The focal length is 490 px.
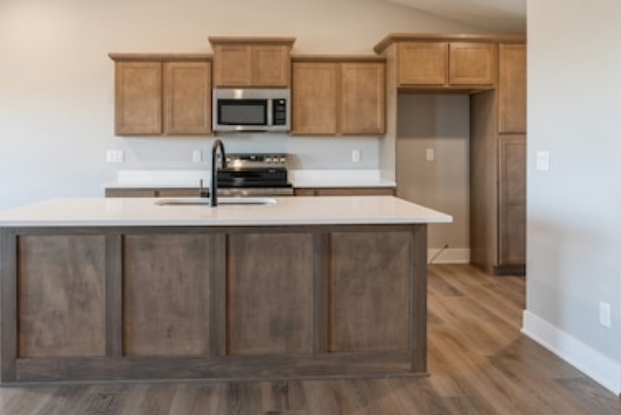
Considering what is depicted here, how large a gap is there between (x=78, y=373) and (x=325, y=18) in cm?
399

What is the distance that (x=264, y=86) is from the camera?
4570 mm

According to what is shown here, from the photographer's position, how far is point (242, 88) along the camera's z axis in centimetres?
454

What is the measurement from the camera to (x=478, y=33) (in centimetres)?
504

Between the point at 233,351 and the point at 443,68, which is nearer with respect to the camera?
the point at 233,351

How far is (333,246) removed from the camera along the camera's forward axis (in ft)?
8.49

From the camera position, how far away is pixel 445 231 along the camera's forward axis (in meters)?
5.42

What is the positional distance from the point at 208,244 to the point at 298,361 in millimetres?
758

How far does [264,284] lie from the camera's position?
2.56 m

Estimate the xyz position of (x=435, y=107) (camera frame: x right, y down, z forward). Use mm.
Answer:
(1296, -1059, 5226)

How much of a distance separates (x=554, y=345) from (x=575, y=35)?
1.78 m

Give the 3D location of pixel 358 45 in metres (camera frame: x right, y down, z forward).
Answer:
(0.48, -1.69, 5.06)

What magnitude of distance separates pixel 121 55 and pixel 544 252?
3827mm

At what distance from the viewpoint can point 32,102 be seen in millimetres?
4676

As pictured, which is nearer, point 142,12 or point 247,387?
point 247,387

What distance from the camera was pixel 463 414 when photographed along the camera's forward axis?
2.33m

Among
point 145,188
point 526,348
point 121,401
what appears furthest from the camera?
point 145,188

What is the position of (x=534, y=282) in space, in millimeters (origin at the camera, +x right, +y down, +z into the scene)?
(1411, 464, 3322)

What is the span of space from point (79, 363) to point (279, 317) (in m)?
1.03

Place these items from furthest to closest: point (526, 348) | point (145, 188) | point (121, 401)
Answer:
point (145, 188) → point (526, 348) → point (121, 401)

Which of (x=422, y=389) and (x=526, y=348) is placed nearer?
(x=422, y=389)

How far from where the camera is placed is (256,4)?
4.90m

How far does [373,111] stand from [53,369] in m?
3.52
